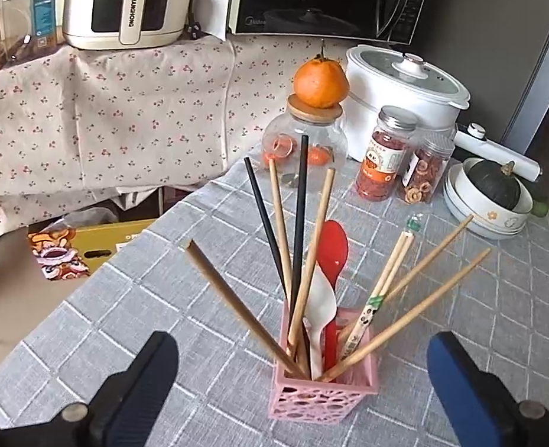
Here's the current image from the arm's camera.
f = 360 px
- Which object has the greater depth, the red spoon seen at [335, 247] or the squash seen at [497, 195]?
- The squash
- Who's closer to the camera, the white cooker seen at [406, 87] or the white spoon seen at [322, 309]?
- The white spoon
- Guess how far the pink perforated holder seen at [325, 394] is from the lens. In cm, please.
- 25.2 cm
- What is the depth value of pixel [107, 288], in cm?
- 37.7 cm
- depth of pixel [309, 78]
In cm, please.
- 46.4 cm
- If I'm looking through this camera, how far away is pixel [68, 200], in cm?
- 61.2 cm
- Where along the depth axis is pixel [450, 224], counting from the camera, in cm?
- 55.4 cm
